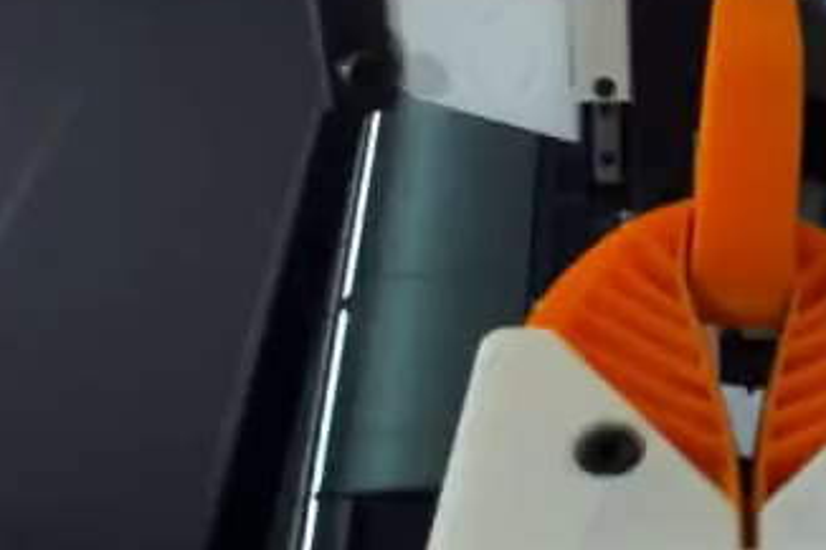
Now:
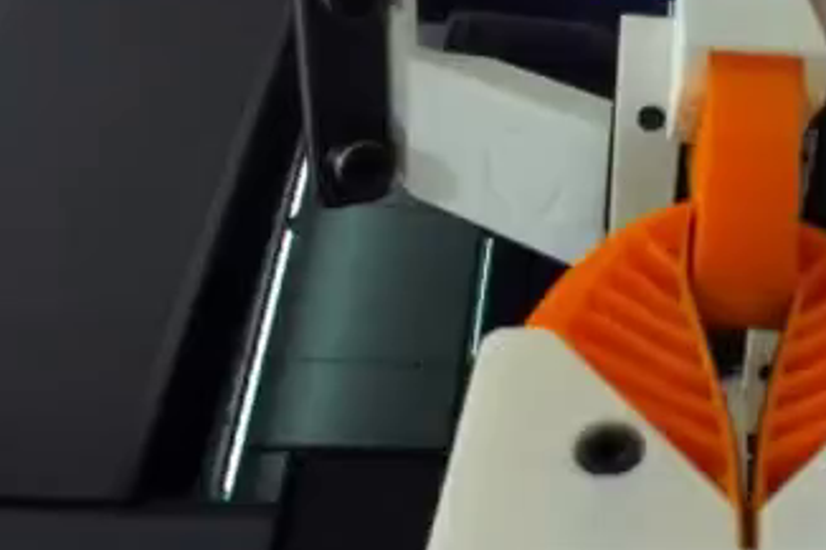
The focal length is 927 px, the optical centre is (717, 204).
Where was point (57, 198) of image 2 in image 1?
[117, 275]
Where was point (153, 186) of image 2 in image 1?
[206, 255]
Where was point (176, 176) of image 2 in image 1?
[227, 243]
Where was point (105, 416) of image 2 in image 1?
[174, 479]
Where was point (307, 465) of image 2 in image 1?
[375, 513]
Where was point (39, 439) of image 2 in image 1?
[113, 505]
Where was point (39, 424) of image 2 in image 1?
[113, 491]
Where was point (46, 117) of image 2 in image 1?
[103, 199]
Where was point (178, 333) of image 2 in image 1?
[238, 393]
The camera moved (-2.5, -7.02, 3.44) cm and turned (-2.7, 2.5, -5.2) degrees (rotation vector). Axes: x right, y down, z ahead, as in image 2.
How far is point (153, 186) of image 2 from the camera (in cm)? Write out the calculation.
Match in image 1: (206, 255)
Lens distortion: small
With the camera's turn undone = (206, 255) rotated by (2.7, -2.5, 5.2) degrees = (152, 163)
Disparity in y = 163 − 186 = -23 px
Pixels from centre = 163 − 204 = -41 px
Depth = (focal length × move down − pixels from centre × move ahead) ÷ disparity = (927 × (-7.02) − (-41) × 3.44) ÷ (-23) = (-6507.54 − (-141.04)) ÷ (-23) = -6366.5 ÷ (-23) = 276.8 cm
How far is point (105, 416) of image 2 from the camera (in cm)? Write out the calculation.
Match in image 1: (174, 479)
Lens distortion: small
With the camera's turn undone = (174, 479) rotated by (2.7, -2.5, 5.2) degrees = (104, 386)
Disparity in y = 386 − 416 = -30 px
Pixels from centre = 386 − 204 = 182 px
Depth = (focal length × move down − pixels from centre × move ahead) ÷ disparity = (927 × (-7.02) − 182 × 3.44) ÷ (-30) = (-6507.54 − 626.08) ÷ (-30) = -7133.62 ÷ (-30) = 237.8 cm
